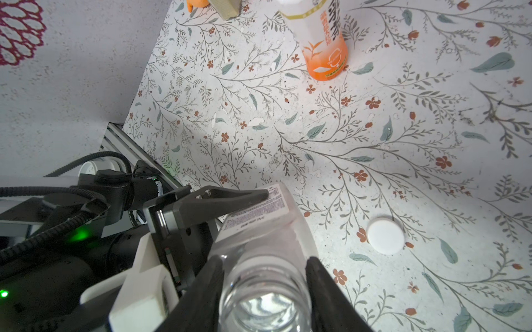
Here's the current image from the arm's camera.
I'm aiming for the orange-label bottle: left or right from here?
right
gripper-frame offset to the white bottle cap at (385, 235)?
right 15 cm, down 9 cm, forward 10 cm
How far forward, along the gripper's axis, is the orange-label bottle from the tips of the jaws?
about 15 cm
